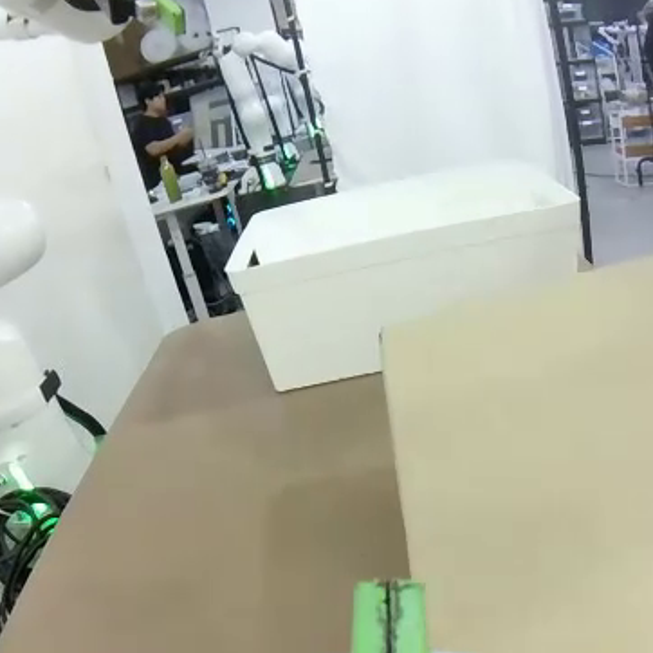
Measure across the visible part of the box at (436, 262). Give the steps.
Real span ~ 33.1 cm
Edge pixels: (248, 309), (578, 227)
Span in the image = sqrt((578 - 248)**2 + (309 - 227)**2) = 340 px
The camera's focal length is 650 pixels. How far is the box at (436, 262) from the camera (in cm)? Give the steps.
Depth = focal length * real span / span in the image = 650 * 33.1 / 340 = 63.3 cm
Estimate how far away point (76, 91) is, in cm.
151.1
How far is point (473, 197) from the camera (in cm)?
78.8
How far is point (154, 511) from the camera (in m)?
0.55
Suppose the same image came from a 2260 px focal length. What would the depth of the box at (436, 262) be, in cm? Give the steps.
Depth = focal length * real span / span in the image = 2260 * 33.1 / 340 = 220.0 cm
